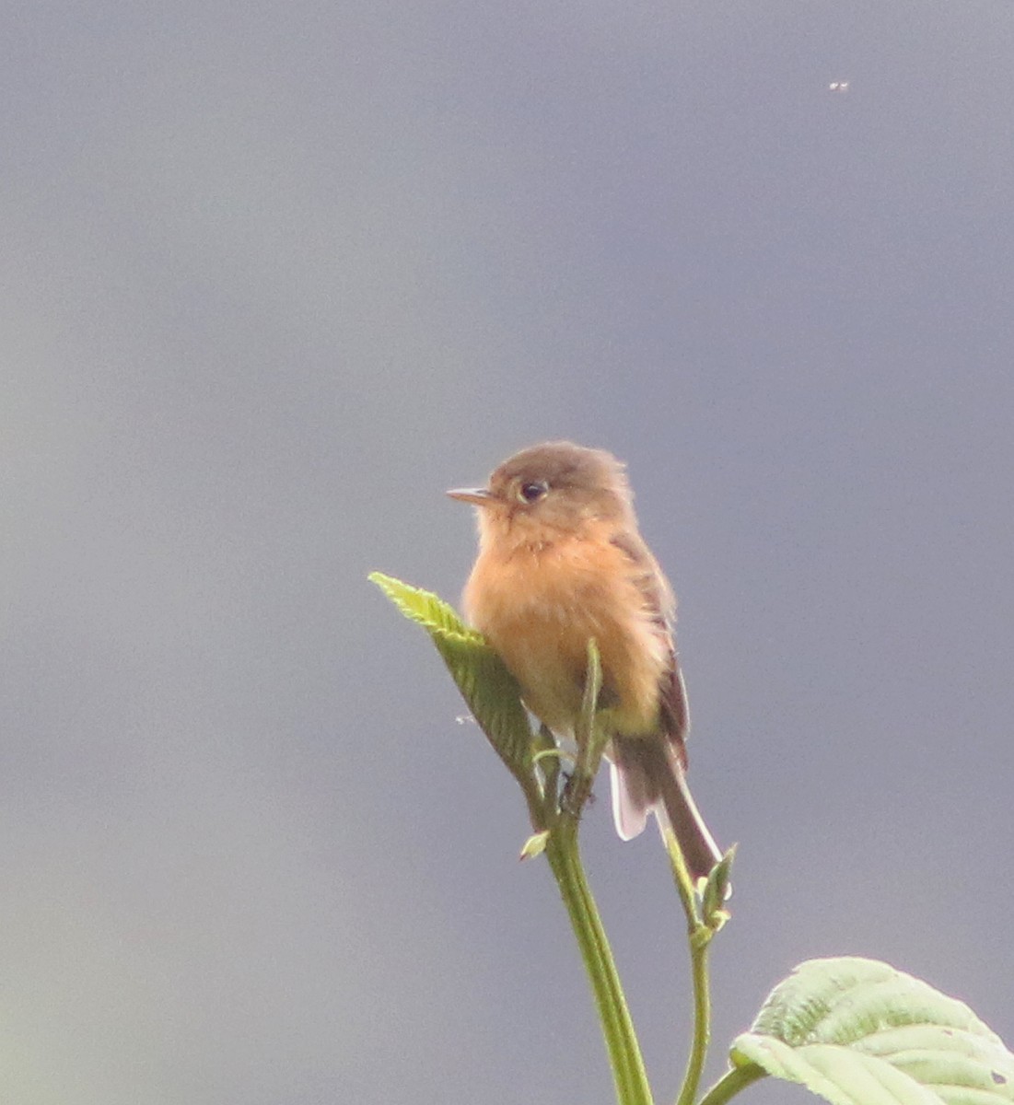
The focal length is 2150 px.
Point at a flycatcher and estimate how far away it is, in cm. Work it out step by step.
Position in the image: (574, 600)
Edge pixels: (517, 454), (693, 875)
Size in pixels = √((693 - 517)² + (875 - 454)²) = 456 px
Real size ≈ 10.2 cm
Depth = focal length · real size / size in pixels = 2150 · 10.2 / 456 = 48.1 cm
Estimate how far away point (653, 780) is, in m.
0.508
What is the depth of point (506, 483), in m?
0.516
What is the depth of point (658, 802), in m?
0.498
